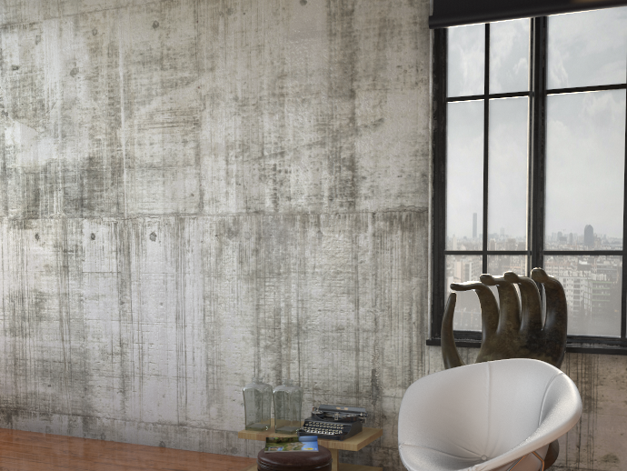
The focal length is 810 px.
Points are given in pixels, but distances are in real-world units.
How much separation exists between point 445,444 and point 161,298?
3081mm

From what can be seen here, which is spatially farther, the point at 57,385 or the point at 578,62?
the point at 57,385

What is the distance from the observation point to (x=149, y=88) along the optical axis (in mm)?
6468

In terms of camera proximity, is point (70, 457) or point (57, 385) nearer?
point (70, 457)

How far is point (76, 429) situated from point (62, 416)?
0.60 feet

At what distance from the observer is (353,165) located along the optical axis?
5734 mm

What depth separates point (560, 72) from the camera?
5.25 m

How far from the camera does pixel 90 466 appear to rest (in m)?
5.83

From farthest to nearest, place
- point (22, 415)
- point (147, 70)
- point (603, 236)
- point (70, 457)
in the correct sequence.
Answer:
point (22, 415)
point (147, 70)
point (70, 457)
point (603, 236)

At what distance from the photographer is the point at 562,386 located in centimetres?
375

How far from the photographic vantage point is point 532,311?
4746mm

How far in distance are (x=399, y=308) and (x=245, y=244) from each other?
1300 millimetres

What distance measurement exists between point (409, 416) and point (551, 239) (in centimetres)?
182

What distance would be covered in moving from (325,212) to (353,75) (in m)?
0.98

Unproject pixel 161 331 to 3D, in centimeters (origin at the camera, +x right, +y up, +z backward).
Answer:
(-122, -77, -641)

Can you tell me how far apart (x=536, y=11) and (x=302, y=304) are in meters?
2.52

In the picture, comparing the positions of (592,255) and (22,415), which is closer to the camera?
(592,255)

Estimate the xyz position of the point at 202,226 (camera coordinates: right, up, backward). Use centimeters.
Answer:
(-86, 6, -626)

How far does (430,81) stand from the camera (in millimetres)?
5521

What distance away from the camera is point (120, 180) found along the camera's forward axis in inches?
259

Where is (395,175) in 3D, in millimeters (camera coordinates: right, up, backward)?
(568, 414, -5601)

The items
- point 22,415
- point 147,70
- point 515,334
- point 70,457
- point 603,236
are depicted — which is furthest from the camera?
point 22,415

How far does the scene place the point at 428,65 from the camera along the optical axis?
18.1ft
